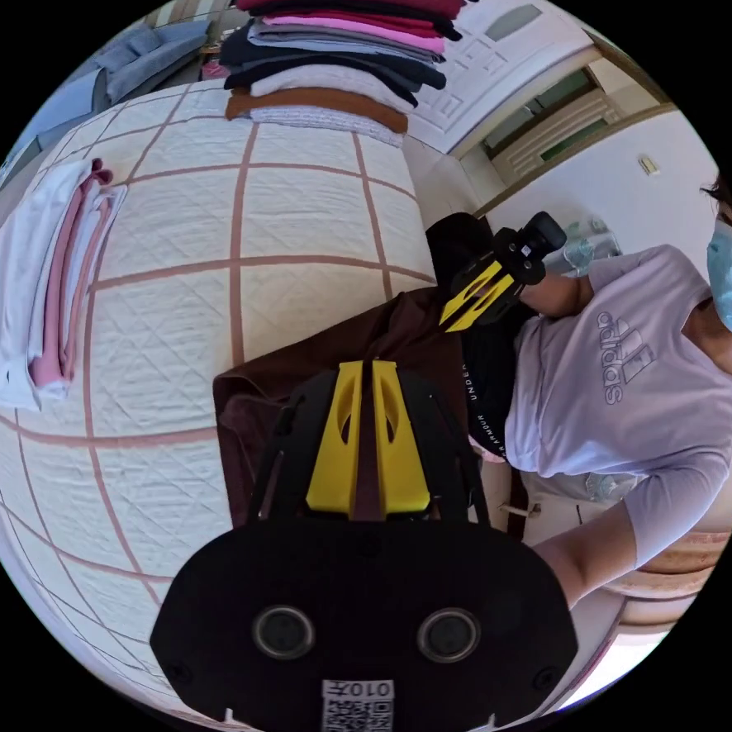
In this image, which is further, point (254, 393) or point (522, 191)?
point (522, 191)

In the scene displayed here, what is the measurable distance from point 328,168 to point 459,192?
2150mm

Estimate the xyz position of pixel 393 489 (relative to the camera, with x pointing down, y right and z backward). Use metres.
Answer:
(0.038, 0.009, -0.066)

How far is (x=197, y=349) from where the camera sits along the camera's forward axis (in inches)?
8.85

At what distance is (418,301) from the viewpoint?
1.059ft

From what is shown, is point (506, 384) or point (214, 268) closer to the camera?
point (214, 268)

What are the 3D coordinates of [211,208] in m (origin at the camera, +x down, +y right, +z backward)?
(-0.226, -0.219, -0.241)

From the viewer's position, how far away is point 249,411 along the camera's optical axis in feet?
0.76

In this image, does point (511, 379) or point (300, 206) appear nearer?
point (300, 206)

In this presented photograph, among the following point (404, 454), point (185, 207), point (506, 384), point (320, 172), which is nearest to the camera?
point (404, 454)

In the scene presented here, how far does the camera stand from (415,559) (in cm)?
4.3

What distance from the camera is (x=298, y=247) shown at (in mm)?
288

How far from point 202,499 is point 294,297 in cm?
27.4

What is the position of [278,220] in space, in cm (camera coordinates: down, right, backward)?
(-20.9, -12.4, -28.1)

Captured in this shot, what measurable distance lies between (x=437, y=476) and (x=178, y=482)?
288mm

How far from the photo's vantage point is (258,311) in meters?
0.26

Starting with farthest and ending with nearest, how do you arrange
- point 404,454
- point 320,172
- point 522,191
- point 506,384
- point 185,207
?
point 522,191 → point 506,384 → point 320,172 → point 185,207 → point 404,454

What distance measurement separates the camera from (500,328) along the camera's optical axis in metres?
0.52

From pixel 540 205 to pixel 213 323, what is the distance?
1.89 m

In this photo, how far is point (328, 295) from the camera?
0.30m

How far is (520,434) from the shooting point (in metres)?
0.49

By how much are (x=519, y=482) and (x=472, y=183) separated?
116.16 inches

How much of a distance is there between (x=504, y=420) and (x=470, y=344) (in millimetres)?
221
